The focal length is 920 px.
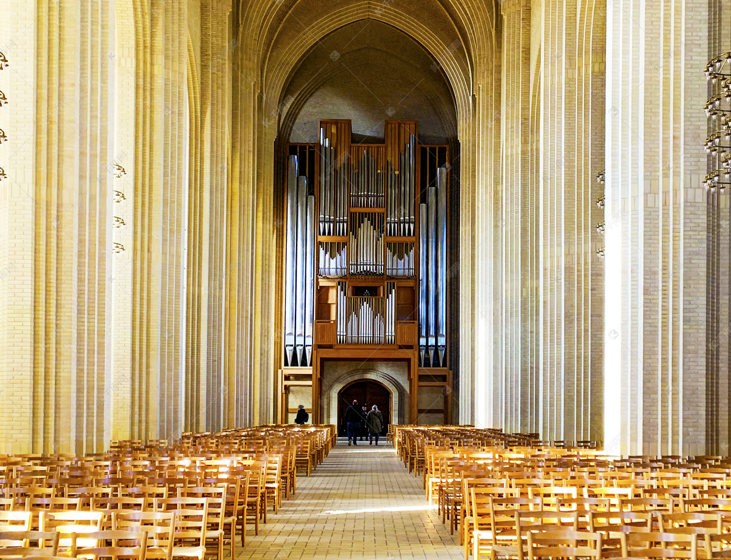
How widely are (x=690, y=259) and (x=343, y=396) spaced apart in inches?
1173

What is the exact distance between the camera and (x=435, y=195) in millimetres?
40688

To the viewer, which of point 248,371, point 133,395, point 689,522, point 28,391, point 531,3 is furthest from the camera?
point 248,371

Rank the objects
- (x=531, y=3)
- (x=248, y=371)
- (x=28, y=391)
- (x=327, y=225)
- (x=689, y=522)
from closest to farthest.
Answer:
1. (x=689, y=522)
2. (x=28, y=391)
3. (x=531, y=3)
4. (x=248, y=371)
5. (x=327, y=225)

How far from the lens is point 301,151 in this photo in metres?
41.8

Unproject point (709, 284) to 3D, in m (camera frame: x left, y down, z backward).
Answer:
(-4.87, 0.06, -13.05)

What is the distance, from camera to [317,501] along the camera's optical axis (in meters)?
14.6

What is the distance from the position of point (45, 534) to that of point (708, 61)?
11424 mm

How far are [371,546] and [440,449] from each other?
5.07m

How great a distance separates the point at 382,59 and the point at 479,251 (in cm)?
1226

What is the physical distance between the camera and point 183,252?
24578 millimetres

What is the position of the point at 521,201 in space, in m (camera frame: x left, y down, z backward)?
(-4.47, -2.26, -26.50)

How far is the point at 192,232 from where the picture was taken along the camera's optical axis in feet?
82.2

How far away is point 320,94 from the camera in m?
43.1

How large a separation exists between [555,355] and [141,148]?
10071 mm

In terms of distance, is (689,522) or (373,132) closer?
(689,522)

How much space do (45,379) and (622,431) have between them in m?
8.35

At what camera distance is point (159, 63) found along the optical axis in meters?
20.5

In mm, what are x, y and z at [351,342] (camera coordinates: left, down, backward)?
(605, 2640, -39031)

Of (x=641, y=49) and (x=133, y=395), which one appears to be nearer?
(x=641, y=49)

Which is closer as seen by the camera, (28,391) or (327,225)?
(28,391)

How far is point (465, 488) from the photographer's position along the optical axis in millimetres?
8469

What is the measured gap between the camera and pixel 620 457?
12805 mm
